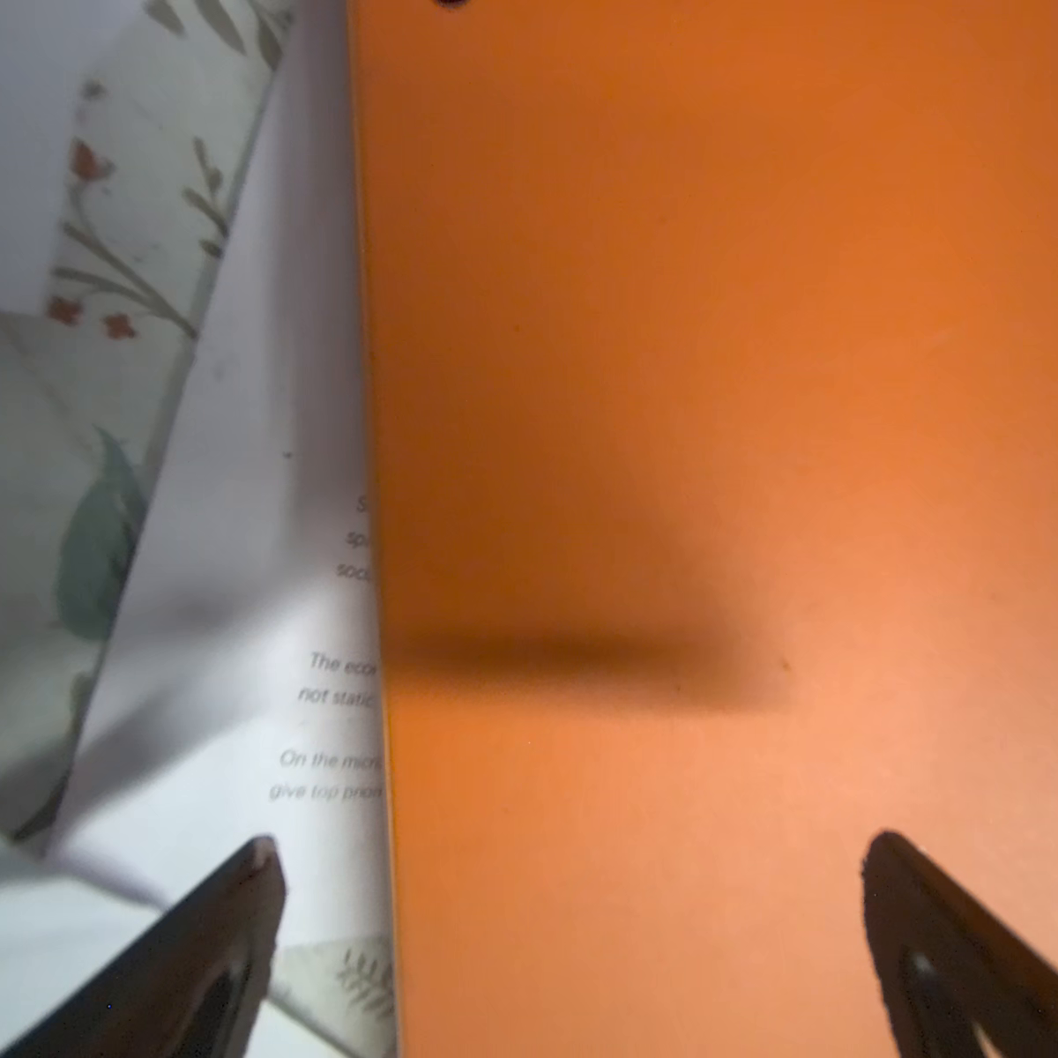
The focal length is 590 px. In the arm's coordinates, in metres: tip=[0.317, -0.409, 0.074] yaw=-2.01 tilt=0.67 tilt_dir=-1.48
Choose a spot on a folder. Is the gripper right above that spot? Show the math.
Folder: pixel (891, 332)
Going straight down, the gripper lands at: (493, 794)
Error right in the image ≈ 0.070 m
Error up in the image ≈ 0.082 m
Image right, in the arm's axes = (cos(yaw), sin(yaw)) = (cos(-2.01), sin(-2.01)) = (-0.425, -0.905)
Image up, in the arm's axes = (-sin(yaw), cos(yaw)) = (0.905, -0.425)
Move = error right · image right + error up · image up = 0.070 · (-0.425, -0.905) + 0.082 · (0.905, -0.425) = (0.044, -0.098) m
Target = tip + move = (0.317, -0.409) + (0.044, -0.098) = (0.361, -0.507) m
Distance to move = √(0.044² + (-0.098)²) = 0.107 m
Lined up (within 0.02 m)? 0.107 ≥ 0.02, so no
